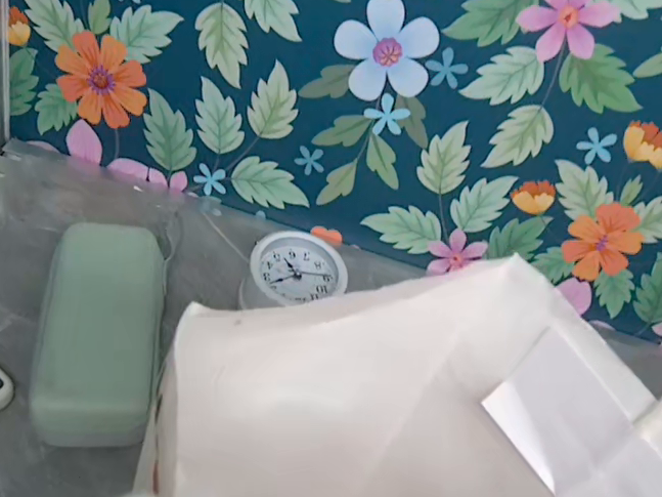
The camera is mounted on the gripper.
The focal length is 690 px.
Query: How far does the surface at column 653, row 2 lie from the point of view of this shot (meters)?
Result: I'd estimate 0.529 meters.
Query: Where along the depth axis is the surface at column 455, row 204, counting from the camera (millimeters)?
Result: It's roughly 656 millimeters from the lens.
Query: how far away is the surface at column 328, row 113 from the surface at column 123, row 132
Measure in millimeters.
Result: Close to 202 millimeters.
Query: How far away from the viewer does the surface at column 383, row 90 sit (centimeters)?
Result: About 60.3 centimeters.
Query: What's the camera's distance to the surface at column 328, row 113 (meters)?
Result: The surface at column 328, row 113 sits about 0.621 meters away.
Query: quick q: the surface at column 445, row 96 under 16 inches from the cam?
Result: no
